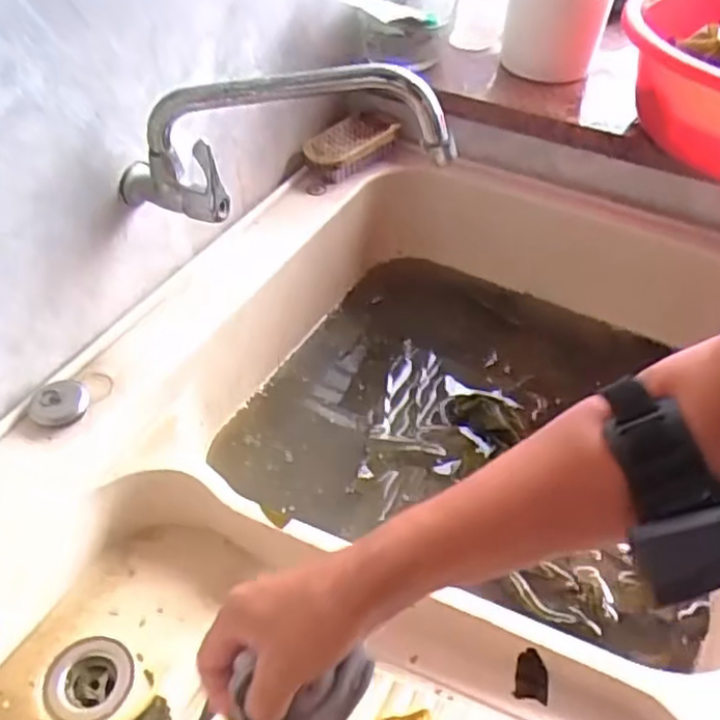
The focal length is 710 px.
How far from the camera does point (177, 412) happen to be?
0.639 meters

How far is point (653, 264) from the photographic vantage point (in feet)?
2.662

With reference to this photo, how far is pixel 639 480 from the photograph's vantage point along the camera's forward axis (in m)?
0.341

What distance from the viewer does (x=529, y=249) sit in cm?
84.0

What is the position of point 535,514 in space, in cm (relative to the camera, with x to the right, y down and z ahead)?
(8.8, 7.7, 35.5)

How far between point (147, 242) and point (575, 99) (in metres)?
0.507

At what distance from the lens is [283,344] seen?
0.936 meters

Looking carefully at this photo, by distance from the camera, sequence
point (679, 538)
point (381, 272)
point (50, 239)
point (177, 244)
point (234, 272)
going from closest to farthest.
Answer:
point (679, 538) → point (50, 239) → point (177, 244) → point (234, 272) → point (381, 272)

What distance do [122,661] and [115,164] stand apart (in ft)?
1.309

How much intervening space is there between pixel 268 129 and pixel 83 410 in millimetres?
332

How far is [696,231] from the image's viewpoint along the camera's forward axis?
2.597ft

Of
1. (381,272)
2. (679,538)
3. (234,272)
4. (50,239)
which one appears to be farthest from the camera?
(381,272)

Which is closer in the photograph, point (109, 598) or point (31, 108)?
point (31, 108)

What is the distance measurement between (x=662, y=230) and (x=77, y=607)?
0.708 meters

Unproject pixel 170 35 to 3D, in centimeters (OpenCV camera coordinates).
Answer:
(-15.1, -25.9, 56.5)

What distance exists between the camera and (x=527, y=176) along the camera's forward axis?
31.83 inches

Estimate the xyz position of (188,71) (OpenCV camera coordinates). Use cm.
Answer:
(-14.5, -24.4, 59.8)

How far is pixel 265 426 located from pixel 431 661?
293mm

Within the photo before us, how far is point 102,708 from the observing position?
53.7 cm

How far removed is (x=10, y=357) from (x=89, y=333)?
0.075m

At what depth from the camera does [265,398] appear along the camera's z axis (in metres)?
0.742

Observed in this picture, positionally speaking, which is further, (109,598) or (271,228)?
(271,228)

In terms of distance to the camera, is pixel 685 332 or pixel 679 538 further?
pixel 685 332
